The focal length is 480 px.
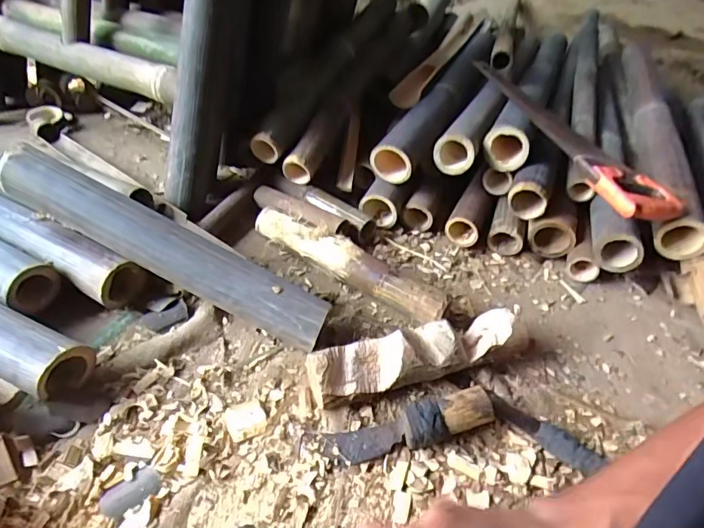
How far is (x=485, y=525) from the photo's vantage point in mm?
320

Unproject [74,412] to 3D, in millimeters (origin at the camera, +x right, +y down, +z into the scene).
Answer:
(-315, 169, 542)

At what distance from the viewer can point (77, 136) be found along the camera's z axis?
3.405ft

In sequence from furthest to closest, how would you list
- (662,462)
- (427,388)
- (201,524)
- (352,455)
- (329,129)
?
1. (329,129)
2. (427,388)
3. (352,455)
4. (201,524)
5. (662,462)

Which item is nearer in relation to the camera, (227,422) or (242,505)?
(242,505)

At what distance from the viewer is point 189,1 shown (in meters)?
0.734

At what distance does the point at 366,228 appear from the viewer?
82.8 centimetres

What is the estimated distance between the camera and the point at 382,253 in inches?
32.54

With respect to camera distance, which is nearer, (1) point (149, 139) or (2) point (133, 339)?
(2) point (133, 339)

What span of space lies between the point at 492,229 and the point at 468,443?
0.397 meters

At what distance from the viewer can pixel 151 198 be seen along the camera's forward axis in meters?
0.790

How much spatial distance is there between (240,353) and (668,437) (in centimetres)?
48.4

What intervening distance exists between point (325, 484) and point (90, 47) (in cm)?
82.6

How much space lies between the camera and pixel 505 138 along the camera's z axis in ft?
2.674

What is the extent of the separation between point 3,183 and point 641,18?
2.256 m

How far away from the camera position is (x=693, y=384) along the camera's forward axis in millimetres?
665

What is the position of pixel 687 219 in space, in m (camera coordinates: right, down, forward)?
(0.506, -0.068, 0.719)

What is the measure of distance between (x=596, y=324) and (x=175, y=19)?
0.949 meters

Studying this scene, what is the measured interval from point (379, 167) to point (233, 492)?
568 millimetres

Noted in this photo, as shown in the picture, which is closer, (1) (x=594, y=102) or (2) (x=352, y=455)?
(2) (x=352, y=455)

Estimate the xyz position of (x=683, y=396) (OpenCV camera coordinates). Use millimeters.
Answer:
(452, 181, 652)

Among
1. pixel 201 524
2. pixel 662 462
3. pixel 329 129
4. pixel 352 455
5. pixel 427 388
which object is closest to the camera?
pixel 662 462

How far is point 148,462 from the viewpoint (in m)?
0.518
